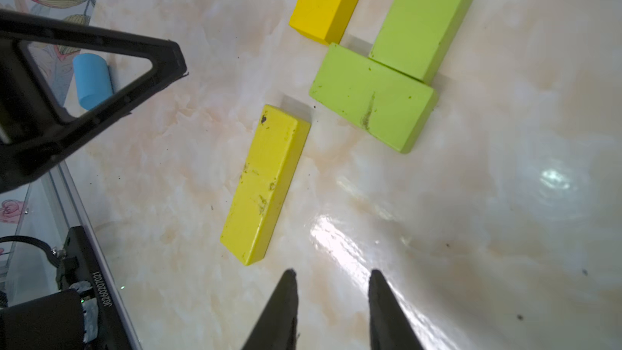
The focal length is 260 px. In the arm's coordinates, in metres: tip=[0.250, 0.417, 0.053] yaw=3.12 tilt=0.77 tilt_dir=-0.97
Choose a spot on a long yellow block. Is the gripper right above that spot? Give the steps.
Long yellow block: pixel (282, 131)
Where the gripper would land: (377, 262)
Error right in the picture ≈ -0.052 m
Error up in the picture ≈ 0.065 m
Picture right, in the arm's axes = (cos(yaw), sin(yaw)) = (cos(3.12), sin(3.12)) = (-1.000, 0.022)
Picture up, in the arm's axes = (-sin(yaw), cos(yaw)) = (-0.022, -1.000)
Move = error right · picture right + error up · picture up = -0.052 · (-1.000, 0.022) + 0.065 · (-0.022, -1.000) = (0.051, -0.066) m
Target = tip + move = (0.250, 0.417) + (0.051, -0.066) = (0.301, 0.351) m
Distance to move = √(0.051² + (-0.066)²) = 0.083 m
Lined up (within 0.02 m)? 0.083 ≥ 0.02, so no
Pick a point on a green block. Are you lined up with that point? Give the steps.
Green block: pixel (373, 95)
Where the gripper would land: (377, 262)
Error right in the picture ≈ 0.005 m
Error up in the picture ≈ 0.077 m
Picture right, in the arm's axes = (cos(yaw), sin(yaw)) = (cos(3.12), sin(3.12)) = (-1.000, 0.022)
Picture up, in the arm's axes = (-sin(yaw), cos(yaw)) = (-0.022, -1.000)
Move = error right · picture right + error up · picture up = 0.005 · (-1.000, 0.022) + 0.077 · (-0.022, -1.000) = (-0.007, -0.077) m
Target = tip + move = (0.250, 0.417) + (-0.007, -0.077) = (0.243, 0.340) m
Distance to move = √((-0.007)² + (-0.077)²) = 0.077 m
Lined up (within 0.02 m)? 0.077 ≥ 0.02, so no
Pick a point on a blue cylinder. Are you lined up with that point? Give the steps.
Blue cylinder: pixel (89, 65)
Where the gripper would land: (377, 262)
Error right in the picture ≈ -0.327 m
Error up in the picture ≈ 0.157 m
Picture right, in the arm's axes = (cos(yaw), sin(yaw)) = (cos(3.12), sin(3.12)) = (-1.000, 0.022)
Picture up, in the arm's axes = (-sin(yaw), cos(yaw)) = (-0.022, -1.000)
Move = error right · picture right + error up · picture up = -0.327 · (-1.000, 0.022) + 0.157 · (-0.022, -1.000) = (0.324, -0.164) m
Target = tip + move = (0.250, 0.417) + (0.324, -0.164) = (0.574, 0.253) m
Distance to move = √(0.324² + (-0.164)²) = 0.363 m
Lined up (within 0.02 m)? 0.363 ≥ 0.02, so no
